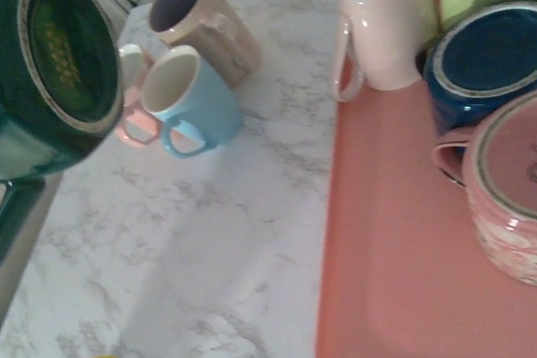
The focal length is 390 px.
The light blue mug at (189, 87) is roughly 8 centimeters across.
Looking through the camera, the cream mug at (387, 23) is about 31 centimeters away.
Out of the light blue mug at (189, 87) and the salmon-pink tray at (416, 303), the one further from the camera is the light blue mug.
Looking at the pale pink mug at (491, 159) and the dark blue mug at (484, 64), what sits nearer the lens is the pale pink mug.
